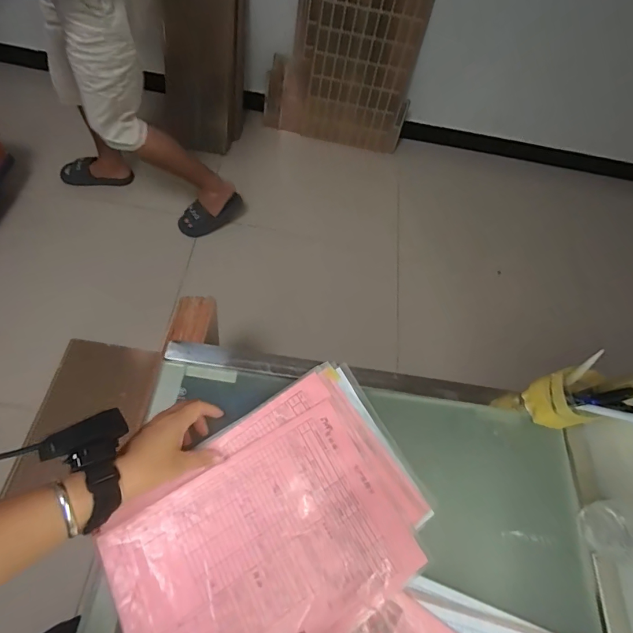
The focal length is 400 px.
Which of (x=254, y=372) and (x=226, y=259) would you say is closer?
(x=254, y=372)

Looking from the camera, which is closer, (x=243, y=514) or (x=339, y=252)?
(x=243, y=514)

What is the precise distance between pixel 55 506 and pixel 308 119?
183.3 centimetres

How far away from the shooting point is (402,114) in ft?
5.775

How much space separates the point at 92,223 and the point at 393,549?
5.256 ft

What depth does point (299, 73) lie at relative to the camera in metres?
1.684

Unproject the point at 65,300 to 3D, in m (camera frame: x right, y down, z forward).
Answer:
(-0.935, -0.062, 1.456)

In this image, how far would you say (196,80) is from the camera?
169.1 cm

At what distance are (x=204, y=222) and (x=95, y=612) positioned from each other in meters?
1.280

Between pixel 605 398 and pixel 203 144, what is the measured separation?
72.94 inches

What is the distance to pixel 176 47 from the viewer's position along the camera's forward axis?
5.206 feet

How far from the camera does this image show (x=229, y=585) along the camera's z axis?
435mm

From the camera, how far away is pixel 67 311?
1.445 m

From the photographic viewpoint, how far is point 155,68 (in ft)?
5.478

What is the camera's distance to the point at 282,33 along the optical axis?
158.7cm

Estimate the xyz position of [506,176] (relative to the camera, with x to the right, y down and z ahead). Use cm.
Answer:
(92.7, -68.5, 192.0)

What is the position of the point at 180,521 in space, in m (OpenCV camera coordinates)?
(-0.153, 0.229, 0.455)

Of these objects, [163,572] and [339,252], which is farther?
[339,252]

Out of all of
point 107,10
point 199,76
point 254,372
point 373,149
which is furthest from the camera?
point 373,149

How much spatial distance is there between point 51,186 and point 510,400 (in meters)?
1.726

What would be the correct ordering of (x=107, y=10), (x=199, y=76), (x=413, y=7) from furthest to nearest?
(x=199, y=76) → (x=413, y=7) → (x=107, y=10)

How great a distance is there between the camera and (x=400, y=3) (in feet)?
4.779

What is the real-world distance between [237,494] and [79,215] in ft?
4.895
